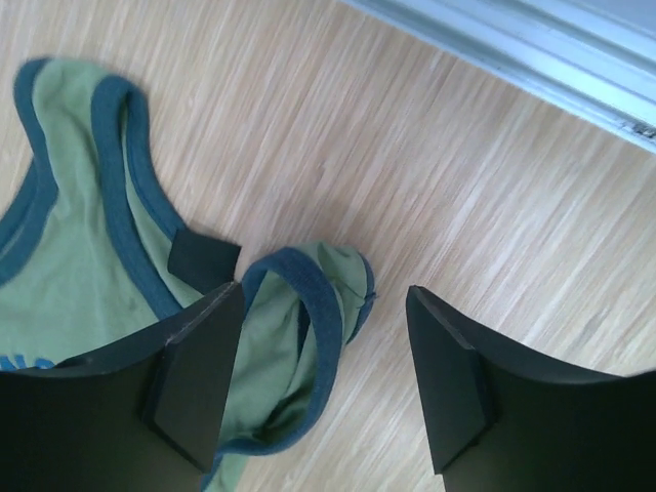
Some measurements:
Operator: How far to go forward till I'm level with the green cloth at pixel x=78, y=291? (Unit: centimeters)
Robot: 7.0 cm
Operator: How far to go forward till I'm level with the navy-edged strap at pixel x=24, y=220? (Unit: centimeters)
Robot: 10.8 cm
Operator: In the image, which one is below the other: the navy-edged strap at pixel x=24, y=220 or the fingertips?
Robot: the fingertips
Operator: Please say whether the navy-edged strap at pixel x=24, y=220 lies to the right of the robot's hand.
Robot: no
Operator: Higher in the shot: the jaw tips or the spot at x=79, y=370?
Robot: the jaw tips
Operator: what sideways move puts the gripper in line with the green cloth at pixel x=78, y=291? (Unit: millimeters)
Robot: left 172 mm
